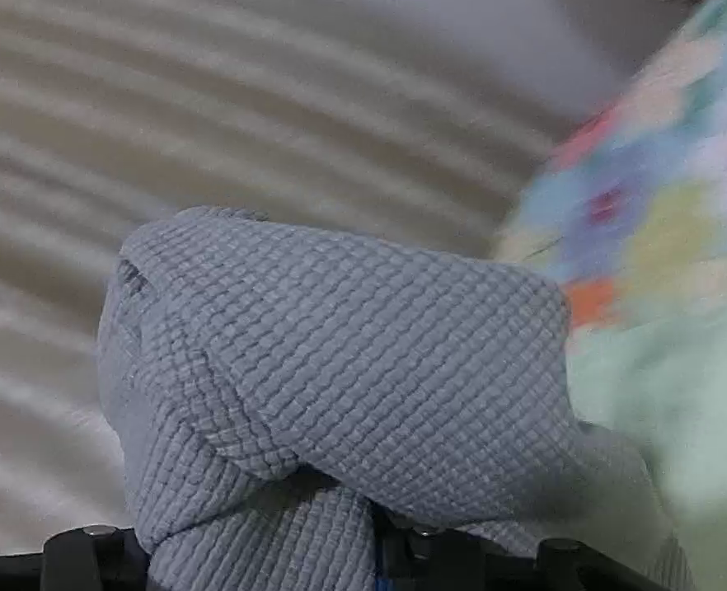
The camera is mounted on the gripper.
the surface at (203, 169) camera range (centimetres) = 114.1
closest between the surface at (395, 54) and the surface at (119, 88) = surface at (119, 88)
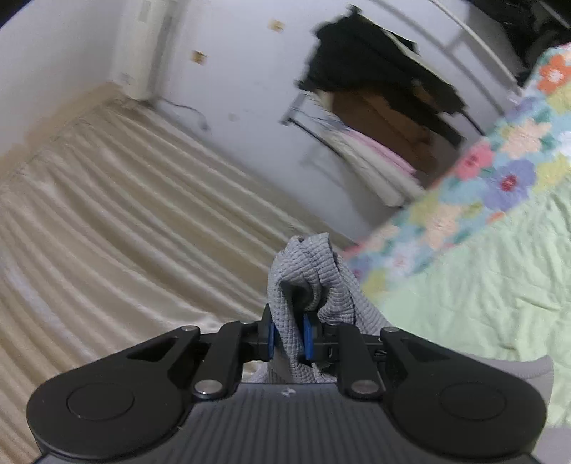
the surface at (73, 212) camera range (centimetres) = 106.7
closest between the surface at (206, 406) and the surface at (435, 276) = surface at (206, 406)
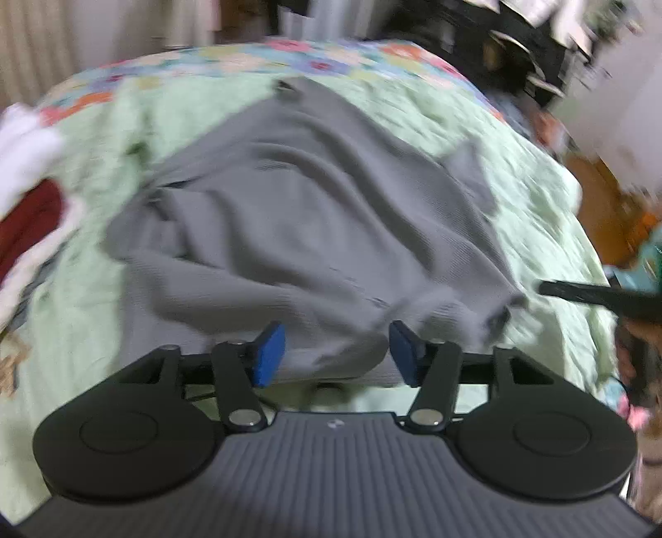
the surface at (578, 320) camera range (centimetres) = 37.6
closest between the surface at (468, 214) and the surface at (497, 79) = surface at (468, 214)
